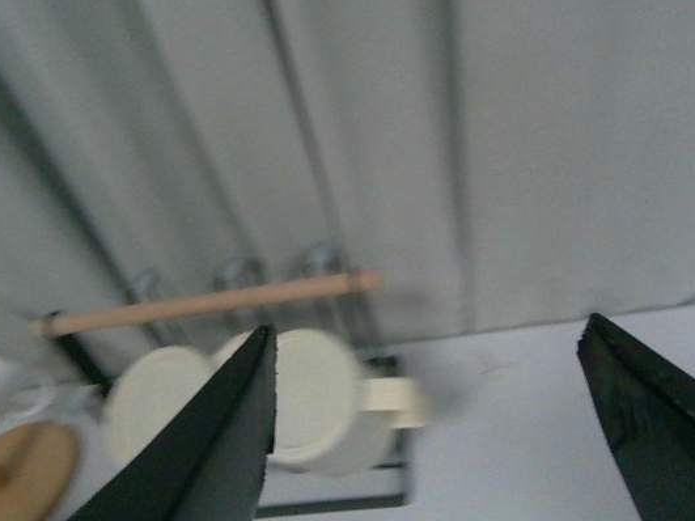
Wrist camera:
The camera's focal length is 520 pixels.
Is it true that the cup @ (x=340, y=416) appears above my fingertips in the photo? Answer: No
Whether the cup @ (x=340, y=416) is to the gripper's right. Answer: No
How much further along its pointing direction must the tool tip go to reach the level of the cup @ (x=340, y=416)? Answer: 11.9 cm
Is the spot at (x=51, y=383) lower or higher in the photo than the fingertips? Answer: Lower
